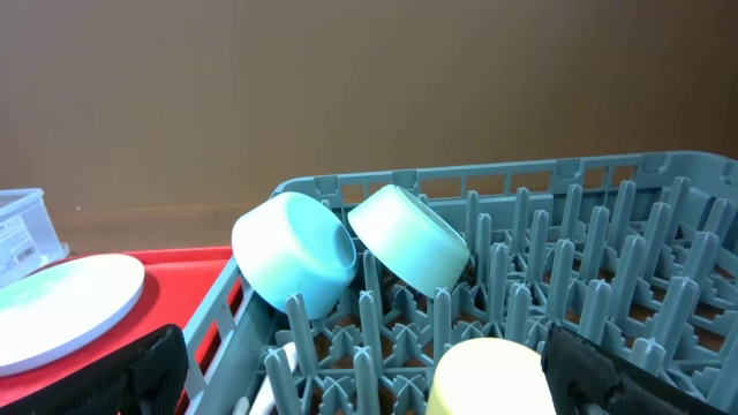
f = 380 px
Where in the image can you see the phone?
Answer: Not in view.
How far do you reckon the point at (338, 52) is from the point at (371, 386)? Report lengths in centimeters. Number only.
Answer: 46.1
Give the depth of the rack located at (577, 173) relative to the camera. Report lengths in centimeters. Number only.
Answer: 43.0
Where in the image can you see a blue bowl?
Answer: (294, 254)
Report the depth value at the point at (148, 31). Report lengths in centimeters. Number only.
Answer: 55.3
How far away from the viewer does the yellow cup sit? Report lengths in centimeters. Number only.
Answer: 16.5
